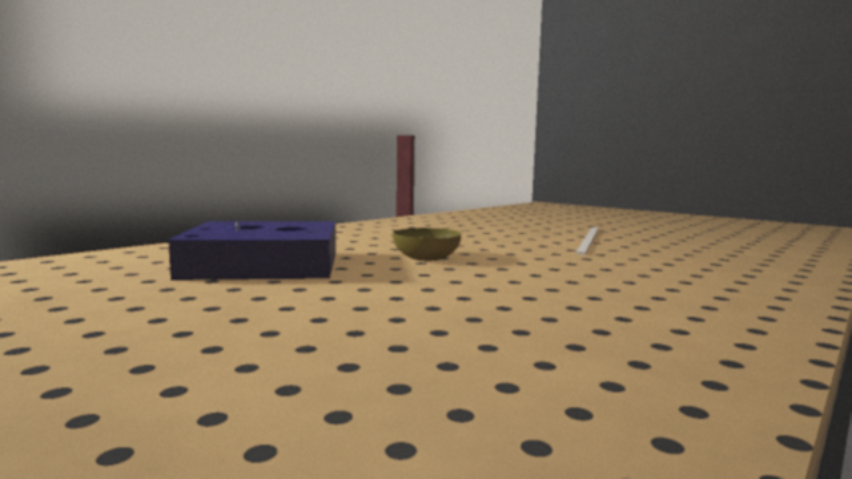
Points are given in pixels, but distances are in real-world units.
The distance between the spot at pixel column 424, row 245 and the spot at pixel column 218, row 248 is 22.3 cm.
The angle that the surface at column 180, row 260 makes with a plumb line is 0°.
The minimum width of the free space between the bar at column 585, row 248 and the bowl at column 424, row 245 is 16.3 cm.
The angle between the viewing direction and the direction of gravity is 81°.
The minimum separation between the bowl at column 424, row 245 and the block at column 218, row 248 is 7.1 cm.
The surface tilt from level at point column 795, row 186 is 90°.
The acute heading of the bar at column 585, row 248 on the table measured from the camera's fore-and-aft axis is 22°.
